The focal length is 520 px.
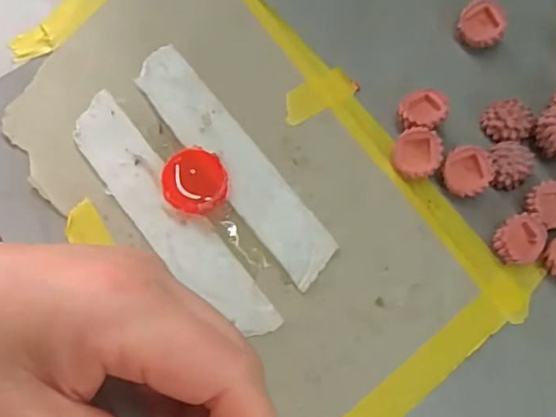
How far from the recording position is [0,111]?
22.1 cm

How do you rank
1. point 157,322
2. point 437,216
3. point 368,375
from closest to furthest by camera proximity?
point 157,322 < point 368,375 < point 437,216

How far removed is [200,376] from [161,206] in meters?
0.090

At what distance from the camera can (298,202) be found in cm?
21.4

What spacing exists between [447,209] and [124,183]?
0.134 meters

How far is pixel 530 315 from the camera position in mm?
207

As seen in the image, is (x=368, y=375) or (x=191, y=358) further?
(x=368, y=375)

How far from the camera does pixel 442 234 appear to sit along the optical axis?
8.49 inches

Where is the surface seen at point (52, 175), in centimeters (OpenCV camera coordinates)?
(-9.2, -1.3, 21.2)

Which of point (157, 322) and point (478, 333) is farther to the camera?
point (478, 333)

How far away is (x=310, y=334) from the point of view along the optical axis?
199 mm

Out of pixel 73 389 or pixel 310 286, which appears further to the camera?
pixel 310 286

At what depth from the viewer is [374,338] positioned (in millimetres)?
200

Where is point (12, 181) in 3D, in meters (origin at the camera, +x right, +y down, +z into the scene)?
(-0.110, -0.011, 0.215)

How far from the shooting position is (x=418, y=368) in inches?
7.76

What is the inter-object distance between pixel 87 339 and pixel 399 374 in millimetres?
120

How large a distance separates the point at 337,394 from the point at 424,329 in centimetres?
4.3

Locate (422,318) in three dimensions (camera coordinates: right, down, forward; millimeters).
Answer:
(57, 43, 203)

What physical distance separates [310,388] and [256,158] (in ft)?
0.310

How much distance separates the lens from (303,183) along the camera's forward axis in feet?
0.716

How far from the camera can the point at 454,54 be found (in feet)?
0.792

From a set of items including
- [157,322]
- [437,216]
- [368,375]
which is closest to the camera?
[157,322]

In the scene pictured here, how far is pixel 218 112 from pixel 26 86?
8.4 centimetres
